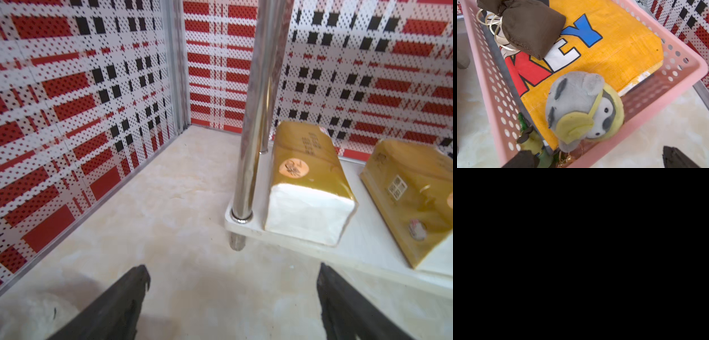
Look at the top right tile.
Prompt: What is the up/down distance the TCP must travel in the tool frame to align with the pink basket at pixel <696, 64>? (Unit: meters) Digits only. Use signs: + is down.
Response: -0.017

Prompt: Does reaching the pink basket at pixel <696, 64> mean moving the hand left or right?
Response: right

